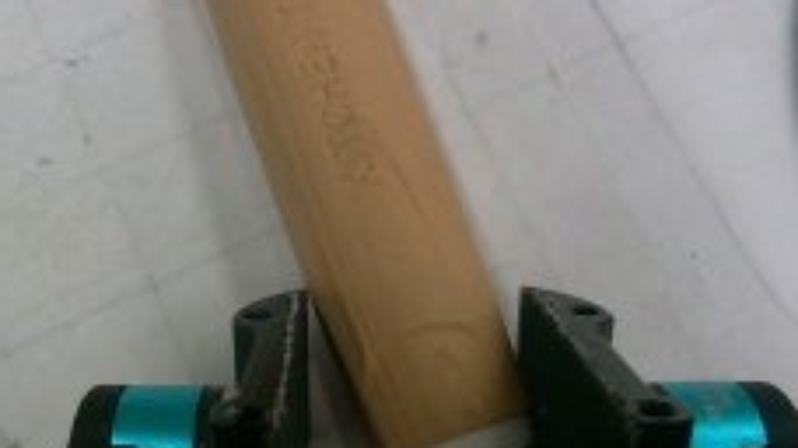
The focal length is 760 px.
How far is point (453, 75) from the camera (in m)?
0.115
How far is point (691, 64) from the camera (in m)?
0.115
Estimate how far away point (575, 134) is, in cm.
11.4
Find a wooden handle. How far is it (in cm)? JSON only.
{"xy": [313, 54], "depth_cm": 9.8}
